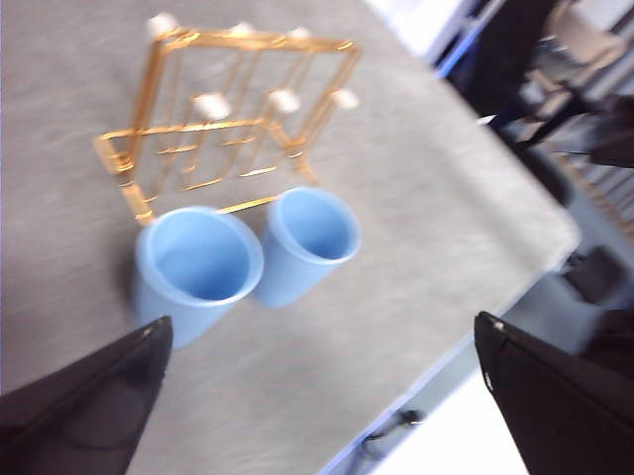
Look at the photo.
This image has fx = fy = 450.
Input: Turning the photo 90 degrees so its right edge becomes the bottom, would the cups be above or below the gripper?
Output: above
Input: To come at the cups from its side facing away from the gripper, should you approach it from its left or right, in the camera's view?
Output: left
